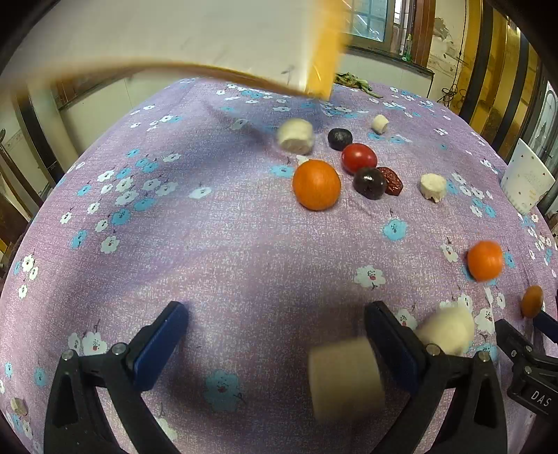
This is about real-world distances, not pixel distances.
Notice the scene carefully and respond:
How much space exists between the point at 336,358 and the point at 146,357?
0.289ft

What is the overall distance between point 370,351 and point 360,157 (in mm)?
145

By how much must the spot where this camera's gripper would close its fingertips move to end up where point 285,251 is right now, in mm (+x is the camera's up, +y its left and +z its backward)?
(28, -6, -2)

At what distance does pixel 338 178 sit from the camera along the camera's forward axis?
0.137m

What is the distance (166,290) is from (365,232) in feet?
0.447

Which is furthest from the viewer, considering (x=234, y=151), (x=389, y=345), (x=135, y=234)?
(x=234, y=151)

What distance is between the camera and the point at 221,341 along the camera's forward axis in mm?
101

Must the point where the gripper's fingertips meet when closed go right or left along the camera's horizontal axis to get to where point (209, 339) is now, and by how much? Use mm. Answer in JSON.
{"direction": "left", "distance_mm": 35}

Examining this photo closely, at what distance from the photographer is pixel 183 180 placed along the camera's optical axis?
177mm

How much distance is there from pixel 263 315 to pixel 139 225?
0.120 m

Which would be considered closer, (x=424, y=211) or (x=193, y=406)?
(x=193, y=406)

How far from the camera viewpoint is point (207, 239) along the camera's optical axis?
13.9 centimetres

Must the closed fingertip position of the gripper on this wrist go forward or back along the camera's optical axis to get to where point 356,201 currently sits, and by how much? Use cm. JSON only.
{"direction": "forward", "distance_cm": 2.5}

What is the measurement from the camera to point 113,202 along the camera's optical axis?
16.1 cm

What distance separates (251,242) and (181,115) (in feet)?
0.910

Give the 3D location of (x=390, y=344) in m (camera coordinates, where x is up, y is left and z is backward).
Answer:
(-0.046, -0.050, -0.076)

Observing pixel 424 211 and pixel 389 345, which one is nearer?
pixel 389 345

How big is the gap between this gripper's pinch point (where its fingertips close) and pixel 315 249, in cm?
3.9

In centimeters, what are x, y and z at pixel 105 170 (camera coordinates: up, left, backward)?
(8.6, 20.9, -19.2)

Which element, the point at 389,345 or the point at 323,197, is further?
the point at 323,197

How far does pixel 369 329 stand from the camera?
0.100 metres

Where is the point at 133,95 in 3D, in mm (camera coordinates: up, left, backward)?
(953, 930, -931)

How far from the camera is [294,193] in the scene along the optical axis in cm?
16.2

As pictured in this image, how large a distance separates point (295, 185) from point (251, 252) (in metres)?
0.057

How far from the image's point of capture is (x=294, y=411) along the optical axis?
79mm

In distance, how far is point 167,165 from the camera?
0.630 feet

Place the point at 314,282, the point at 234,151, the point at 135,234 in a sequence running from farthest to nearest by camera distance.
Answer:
the point at 234,151, the point at 135,234, the point at 314,282
